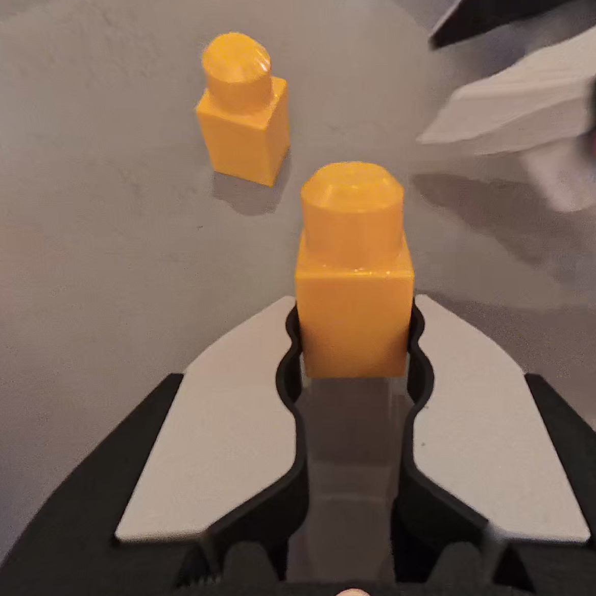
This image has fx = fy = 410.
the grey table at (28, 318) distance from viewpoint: 7.7 in
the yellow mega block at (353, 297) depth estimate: 4.2 in
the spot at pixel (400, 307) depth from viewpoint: 4.2 in
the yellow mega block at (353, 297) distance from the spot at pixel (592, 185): 4.0 in
